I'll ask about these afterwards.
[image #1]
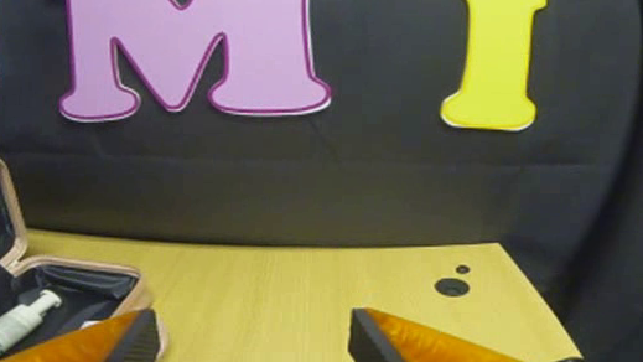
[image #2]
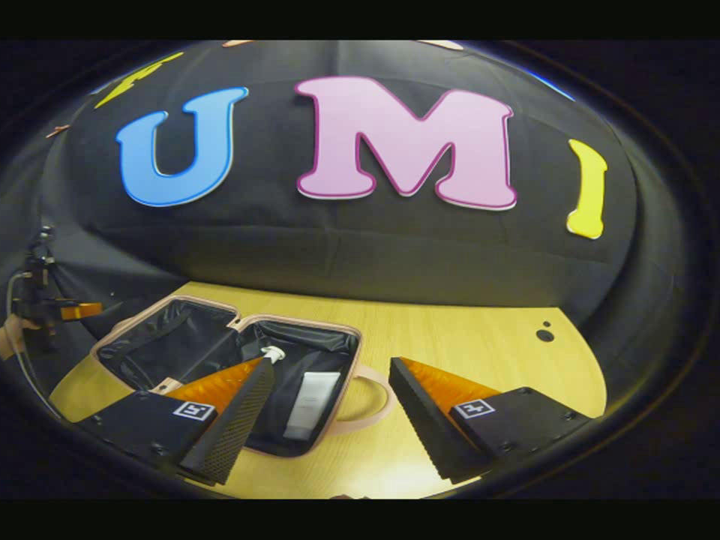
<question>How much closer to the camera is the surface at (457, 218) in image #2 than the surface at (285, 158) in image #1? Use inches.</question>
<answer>5.9</answer>
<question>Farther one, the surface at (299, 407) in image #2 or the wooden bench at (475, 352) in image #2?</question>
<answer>wooden bench at (475, 352) in image #2</answer>
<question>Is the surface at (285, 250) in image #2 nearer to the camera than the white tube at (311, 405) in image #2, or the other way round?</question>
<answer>white tube at (311, 405) in image #2</answer>
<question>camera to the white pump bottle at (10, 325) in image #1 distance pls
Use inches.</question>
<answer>12.6</answer>
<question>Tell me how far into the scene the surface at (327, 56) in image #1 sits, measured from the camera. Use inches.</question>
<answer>18.4</answer>
